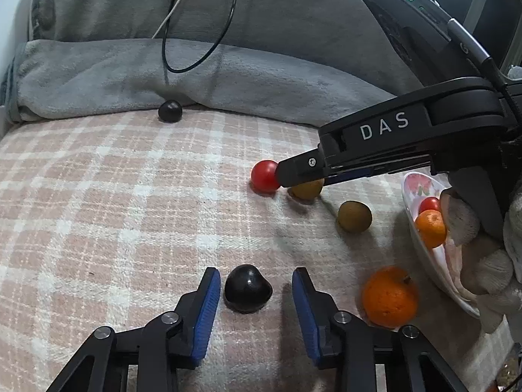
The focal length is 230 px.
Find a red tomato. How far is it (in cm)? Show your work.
Pixel: (264, 182)
Opposite edges: (262, 160), (266, 192)
Size in the image = √((266 - 262)² + (192 - 160)²) = 32 px
Real size ≈ 2.4 cm
Distance from the camera = focal length × real size / size in the image = 230 × 2.4 / 32 = 17.2 cm
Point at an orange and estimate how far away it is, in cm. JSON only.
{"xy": [389, 296], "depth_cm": 11.2}
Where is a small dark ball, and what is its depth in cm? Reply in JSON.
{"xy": [169, 111], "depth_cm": 19.9}
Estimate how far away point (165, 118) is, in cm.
20.2
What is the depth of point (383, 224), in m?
0.194
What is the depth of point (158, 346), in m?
0.061
